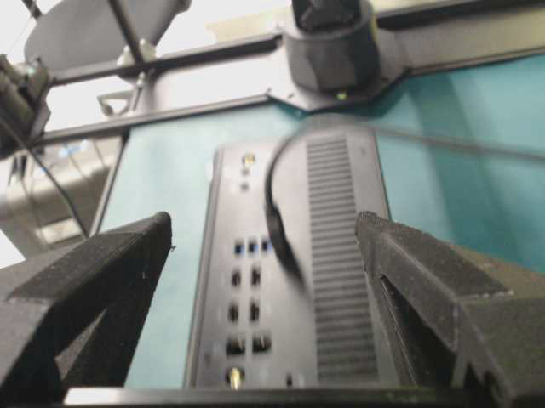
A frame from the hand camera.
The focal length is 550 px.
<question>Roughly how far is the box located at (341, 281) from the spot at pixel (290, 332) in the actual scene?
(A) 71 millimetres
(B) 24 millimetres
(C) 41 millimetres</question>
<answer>C</answer>
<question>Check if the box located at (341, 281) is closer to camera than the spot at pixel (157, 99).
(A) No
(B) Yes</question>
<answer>B</answer>
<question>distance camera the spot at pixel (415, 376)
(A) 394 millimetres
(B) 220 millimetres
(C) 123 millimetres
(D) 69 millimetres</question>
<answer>C</answer>
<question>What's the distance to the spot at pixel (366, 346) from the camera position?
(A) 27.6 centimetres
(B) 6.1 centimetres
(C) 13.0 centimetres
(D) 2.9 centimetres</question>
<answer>A</answer>
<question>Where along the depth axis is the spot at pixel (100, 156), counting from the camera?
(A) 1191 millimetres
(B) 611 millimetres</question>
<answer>A</answer>
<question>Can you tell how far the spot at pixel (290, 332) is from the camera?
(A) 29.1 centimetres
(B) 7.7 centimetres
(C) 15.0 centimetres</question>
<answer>A</answer>
